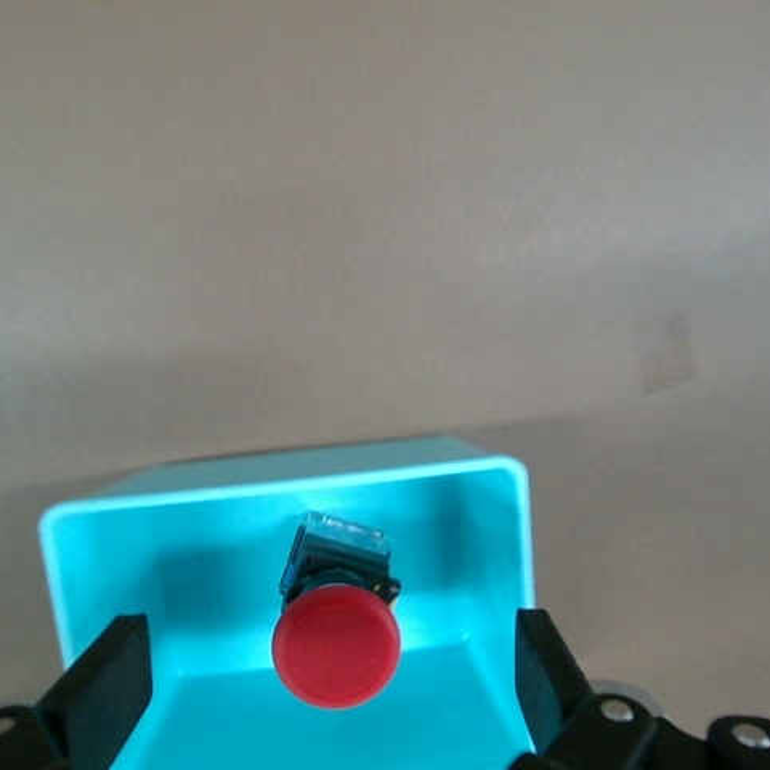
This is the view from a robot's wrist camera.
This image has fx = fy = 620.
depth to the red button at (336, 645): 18cm
required jaw opening for the red button at (336, 645): 4cm
